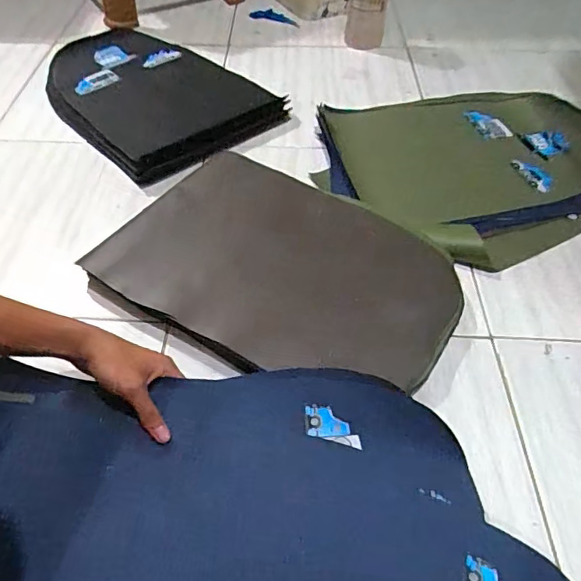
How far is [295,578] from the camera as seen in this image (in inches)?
17.30

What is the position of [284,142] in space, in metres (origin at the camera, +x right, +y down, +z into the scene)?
(-0.013, -0.254, 0.879)

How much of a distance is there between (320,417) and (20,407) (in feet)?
0.97

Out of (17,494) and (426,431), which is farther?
(426,431)

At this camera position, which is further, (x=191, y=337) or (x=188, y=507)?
(x=191, y=337)

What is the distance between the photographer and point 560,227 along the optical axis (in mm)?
742

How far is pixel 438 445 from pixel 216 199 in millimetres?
451

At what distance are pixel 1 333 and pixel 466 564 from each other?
457 mm

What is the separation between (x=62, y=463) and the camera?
0.46 metres

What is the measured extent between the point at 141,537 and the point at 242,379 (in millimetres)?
178

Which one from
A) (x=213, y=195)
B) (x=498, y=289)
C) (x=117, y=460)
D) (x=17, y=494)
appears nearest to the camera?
(x=17, y=494)

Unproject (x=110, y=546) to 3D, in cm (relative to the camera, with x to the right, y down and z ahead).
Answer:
(-16.3, 23.2, 43.3)

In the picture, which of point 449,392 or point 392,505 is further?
point 449,392

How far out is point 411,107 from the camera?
3.104 feet

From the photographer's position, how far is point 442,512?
1.523ft

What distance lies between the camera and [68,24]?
4.306ft

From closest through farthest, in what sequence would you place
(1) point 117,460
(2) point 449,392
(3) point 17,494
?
(3) point 17,494, (1) point 117,460, (2) point 449,392

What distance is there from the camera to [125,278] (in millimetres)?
607

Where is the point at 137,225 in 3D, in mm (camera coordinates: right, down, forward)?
(-212, -89, 680)

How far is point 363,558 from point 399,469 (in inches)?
3.49

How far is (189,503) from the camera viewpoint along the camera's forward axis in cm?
46.9

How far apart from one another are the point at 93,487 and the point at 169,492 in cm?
7.2

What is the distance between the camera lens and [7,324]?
1.431 ft
